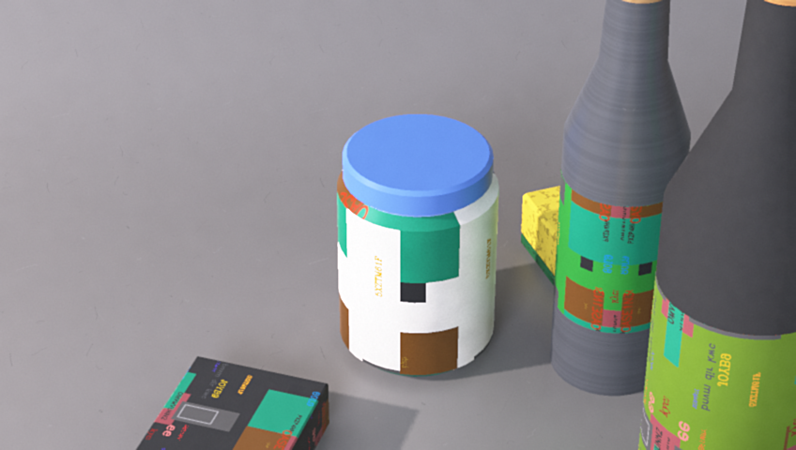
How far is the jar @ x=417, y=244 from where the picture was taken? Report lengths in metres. About 0.893 m.
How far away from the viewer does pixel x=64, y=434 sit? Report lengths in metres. About 0.911 m.
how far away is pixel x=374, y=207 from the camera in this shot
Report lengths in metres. About 0.893 m.
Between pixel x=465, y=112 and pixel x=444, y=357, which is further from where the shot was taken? Pixel x=465, y=112.
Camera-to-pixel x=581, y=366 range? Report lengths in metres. About 0.930 m.
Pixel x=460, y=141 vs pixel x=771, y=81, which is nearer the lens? Pixel x=771, y=81.
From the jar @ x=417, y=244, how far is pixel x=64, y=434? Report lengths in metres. About 0.197 m.
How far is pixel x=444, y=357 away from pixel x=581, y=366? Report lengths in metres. About 0.069 m.
